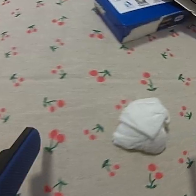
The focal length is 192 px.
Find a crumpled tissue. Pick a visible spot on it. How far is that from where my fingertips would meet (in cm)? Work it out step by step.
Where the fingertips would meet: pixel (119, 126), depth ≈ 13.1 cm
Crumpled tissue: pixel (143, 126), depth ≈ 12.3 cm
Ahead = object depth - fingertip depth = 12.3 - 13.1 = -0.8 cm
Right of the fingertips ≈ 1.6 cm
Down from the fingertips ≈ -0.2 cm
Distance = √(ahead² + right² + down²) = √((-0.8)² + 1.6² + (-0.2)²) = 1.8 cm
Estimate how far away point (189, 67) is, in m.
0.181
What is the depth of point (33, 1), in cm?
19.6
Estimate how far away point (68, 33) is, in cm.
18.0
